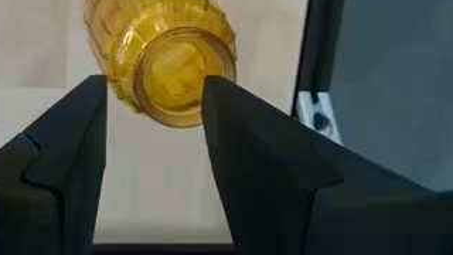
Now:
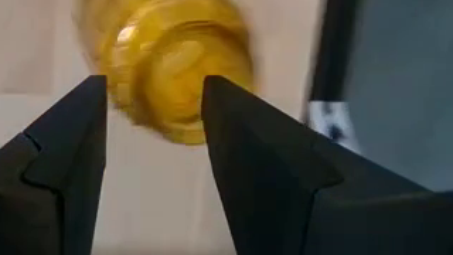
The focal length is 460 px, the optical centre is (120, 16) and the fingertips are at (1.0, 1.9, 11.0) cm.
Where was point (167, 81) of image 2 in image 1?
[165, 75]
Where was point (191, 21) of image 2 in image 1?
[182, 27]
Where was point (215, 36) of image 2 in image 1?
[203, 39]
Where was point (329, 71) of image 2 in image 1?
[315, 63]
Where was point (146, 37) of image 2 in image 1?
[145, 40]
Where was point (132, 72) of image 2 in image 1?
[133, 69]
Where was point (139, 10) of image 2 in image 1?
[139, 16]
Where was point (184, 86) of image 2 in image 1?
[180, 79]
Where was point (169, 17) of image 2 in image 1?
[163, 23]
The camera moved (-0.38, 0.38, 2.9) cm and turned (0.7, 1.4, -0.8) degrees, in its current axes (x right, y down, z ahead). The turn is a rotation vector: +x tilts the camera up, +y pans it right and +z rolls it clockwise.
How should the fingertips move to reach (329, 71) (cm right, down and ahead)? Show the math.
Match in image 1: (315, 63)
Lens distortion: small
Without the rotation = (315, 63) rotated by (-0.7, -1.4, 0.8) degrees = (301, 71)
Disparity in x = 301 − 329 = -28 px
Pixels from centre = 301 − 120 = 181 px
Depth = (focal length × move right − pixels from centre × move ahead) / disparity = (460 × (-0.38) − 181 × 2.9) / (-28) = (-174.8 − 524.9) / (-28) = -699.7 / (-28) = 25.0 cm
Right of the camera = (x − centre x) × depth / focal length = (329 − 120) × 25.0 / 460 = 11.4 cm
Down from the camera = (y − centre y) × depth / focal length = (71 − 16) × 25.0 / 460 = 3.0 cm
From the fingertips = (right, down, depth) − fingertips = (11.4, 3.0, 25.0) − (1.0, 1.9, 11.0) = (10.4, 1.1, 14.0) cm
Between the fingers? no
